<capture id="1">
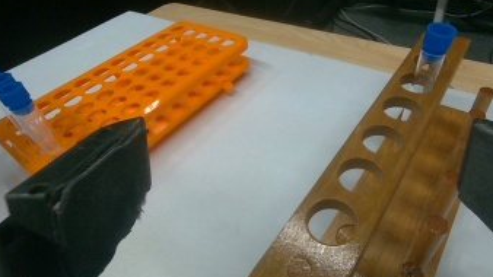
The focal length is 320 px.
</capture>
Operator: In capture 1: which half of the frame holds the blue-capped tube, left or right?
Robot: left
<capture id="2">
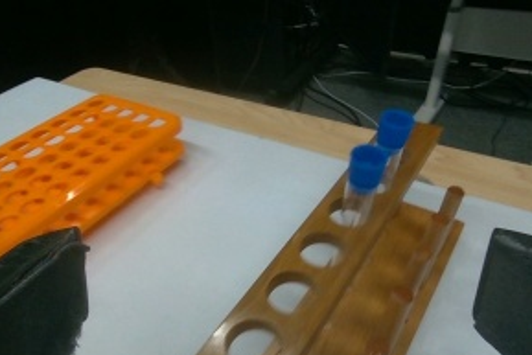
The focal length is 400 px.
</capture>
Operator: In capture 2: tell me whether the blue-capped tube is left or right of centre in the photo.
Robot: right
